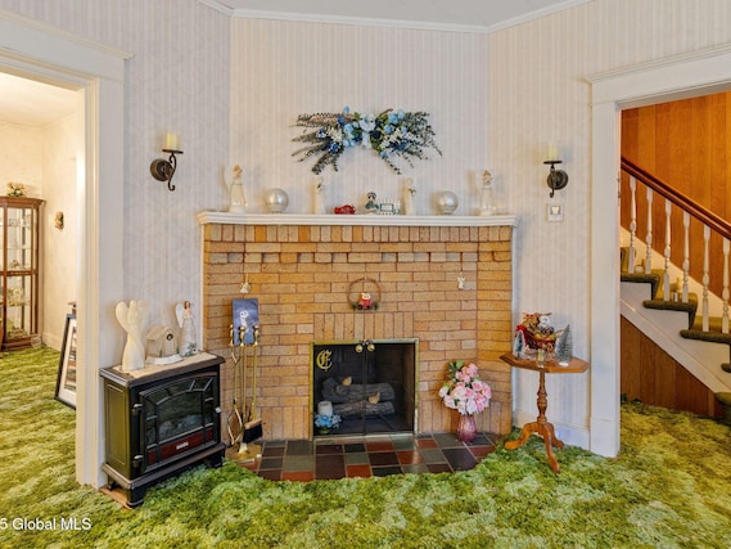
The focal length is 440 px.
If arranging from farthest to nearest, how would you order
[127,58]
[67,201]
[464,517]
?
[67,201] → [127,58] → [464,517]

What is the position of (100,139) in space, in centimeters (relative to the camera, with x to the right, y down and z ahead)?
(-142, -72, 237)

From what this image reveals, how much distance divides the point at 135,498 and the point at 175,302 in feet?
3.54

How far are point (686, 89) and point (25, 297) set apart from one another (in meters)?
6.79

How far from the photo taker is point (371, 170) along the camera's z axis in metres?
3.10

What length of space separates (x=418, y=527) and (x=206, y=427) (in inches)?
51.1

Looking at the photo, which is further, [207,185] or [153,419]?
[207,185]

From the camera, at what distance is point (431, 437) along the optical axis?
118 inches

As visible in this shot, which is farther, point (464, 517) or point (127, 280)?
point (127, 280)

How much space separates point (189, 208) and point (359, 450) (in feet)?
6.17

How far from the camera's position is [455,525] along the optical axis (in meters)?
2.04

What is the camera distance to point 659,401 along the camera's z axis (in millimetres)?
3535

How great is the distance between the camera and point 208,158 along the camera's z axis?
287cm

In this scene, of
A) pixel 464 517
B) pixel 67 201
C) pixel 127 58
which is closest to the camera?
pixel 464 517

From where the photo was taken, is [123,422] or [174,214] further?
[174,214]

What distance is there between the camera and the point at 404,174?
3.13 m

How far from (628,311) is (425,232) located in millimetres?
1995

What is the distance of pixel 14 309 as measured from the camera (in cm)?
534

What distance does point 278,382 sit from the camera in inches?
117

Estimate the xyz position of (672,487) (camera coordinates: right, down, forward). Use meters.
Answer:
(1.66, 1.15, 2.35)

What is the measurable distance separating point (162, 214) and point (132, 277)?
41 cm

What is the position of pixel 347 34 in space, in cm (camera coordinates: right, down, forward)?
(-12, -168, 307)

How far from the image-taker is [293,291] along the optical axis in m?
2.96
